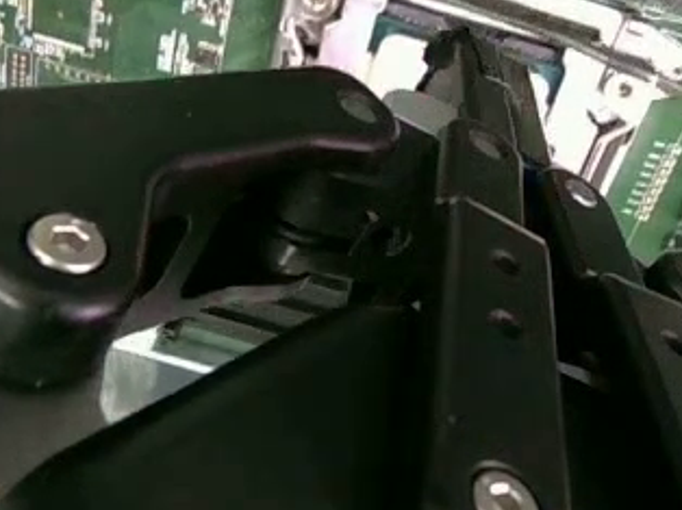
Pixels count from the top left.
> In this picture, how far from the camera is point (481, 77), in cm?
14.4 cm
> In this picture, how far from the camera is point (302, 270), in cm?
11.4 cm
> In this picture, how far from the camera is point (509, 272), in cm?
9.6 cm
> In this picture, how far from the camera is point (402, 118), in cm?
12.9 cm
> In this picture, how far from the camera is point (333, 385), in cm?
8.1 cm
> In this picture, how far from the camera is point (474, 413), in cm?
7.3 cm
